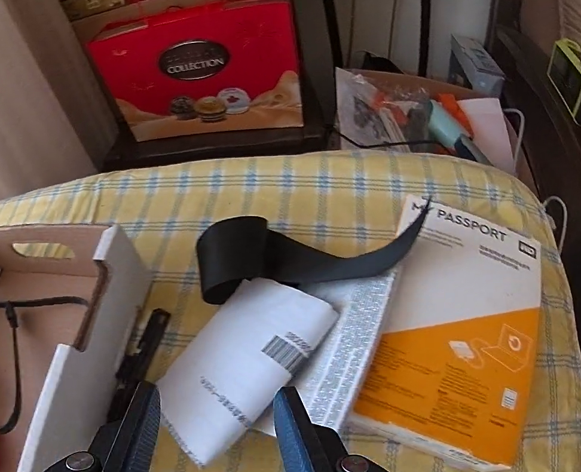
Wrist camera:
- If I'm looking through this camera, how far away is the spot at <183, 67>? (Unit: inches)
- I'd estimate 21.3 in.
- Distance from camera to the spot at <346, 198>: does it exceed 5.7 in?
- Yes
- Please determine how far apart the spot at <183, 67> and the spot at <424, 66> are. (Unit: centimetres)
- I'd say 62.8 cm.
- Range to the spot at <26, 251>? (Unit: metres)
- I'd estimate 0.278 m.
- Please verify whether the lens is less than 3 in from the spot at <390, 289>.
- No
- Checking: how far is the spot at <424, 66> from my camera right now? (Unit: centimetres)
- 85.0 cm or so.
